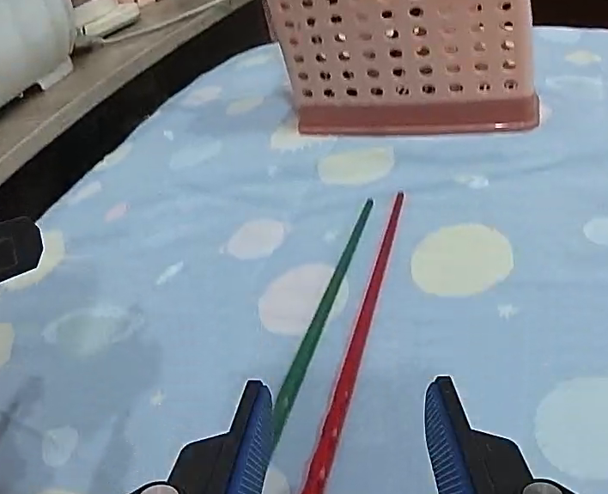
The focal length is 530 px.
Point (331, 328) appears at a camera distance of 24.9cm.
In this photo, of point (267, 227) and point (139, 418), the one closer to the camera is point (139, 418).
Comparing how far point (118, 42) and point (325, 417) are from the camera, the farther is point (118, 42).
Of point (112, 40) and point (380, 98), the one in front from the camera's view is point (380, 98).
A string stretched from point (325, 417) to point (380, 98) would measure 24.0cm.
